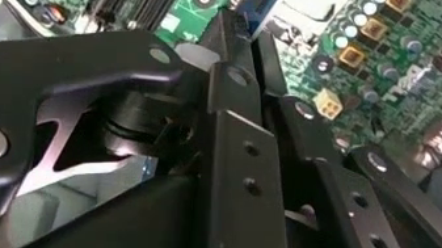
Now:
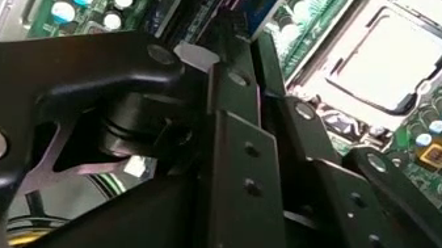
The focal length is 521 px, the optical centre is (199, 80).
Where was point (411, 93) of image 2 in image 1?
[330, 4]
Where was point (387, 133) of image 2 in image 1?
[314, 37]
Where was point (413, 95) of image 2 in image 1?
[332, 5]
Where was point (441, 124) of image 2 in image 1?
[354, 29]
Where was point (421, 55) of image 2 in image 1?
out of view
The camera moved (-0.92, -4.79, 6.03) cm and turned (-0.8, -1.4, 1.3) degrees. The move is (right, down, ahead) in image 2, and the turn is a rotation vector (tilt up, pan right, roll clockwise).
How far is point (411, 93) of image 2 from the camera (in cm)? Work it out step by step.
Same point in image 1: (330, 4)
Lens distortion: small
Corrected for the turn = (330, 4) rotated by (0.8, 1.4, -1.3) degrees = (342, -7)
Parallax in y = -7 − 93 = -100 px
Pixels from centre = -7 − 80 = -87 px
Depth = (focal length × move down − pixels from centre × move ahead) ÷ parallax = (521 × (-4.79) − (-87) × 6.03) ÷ (-100) = (-2495.59 − (-524.61)) ÷ (-100) = -1970.98 ÷ (-100) = 19.7 cm
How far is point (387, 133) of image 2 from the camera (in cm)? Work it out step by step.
Same point in image 1: (314, 37)
Lens distortion: small
Corrected for the turn = (314, 37) rotated by (0.8, 1.4, -1.3) degrees = (326, 27)
Parallax in y = 27 − 133 = -106 px
Pixels from centre = 27 − 80 = -53 px
Depth = (focal length × move down − pixels from centre × move ahead) ÷ parallax = (521 × (-4.79) − (-53) × 6.03) ÷ (-106) = (-2495.59 − (-319.59)) ÷ (-106) = -2176 ÷ (-106) = 20.5 cm
